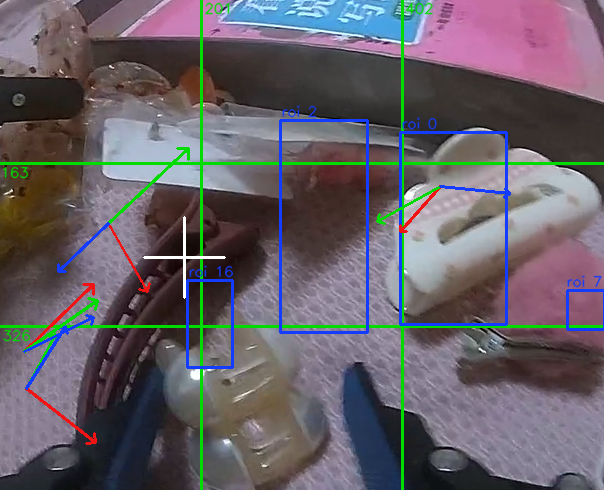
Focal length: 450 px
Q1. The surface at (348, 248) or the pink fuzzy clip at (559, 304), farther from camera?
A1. The surface at (348, 248).

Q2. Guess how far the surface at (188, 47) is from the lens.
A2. Roughly 177 millimetres.

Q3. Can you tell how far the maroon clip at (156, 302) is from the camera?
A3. Roughly 119 millimetres.

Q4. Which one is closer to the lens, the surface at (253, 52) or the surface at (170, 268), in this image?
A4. The surface at (170, 268).

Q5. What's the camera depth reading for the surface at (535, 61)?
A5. Roughly 205 millimetres.

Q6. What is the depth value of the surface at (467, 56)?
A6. Roughly 209 millimetres.

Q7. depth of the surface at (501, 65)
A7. Roughly 203 millimetres.

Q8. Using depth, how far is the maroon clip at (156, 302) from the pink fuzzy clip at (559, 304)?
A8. Roughly 112 millimetres.

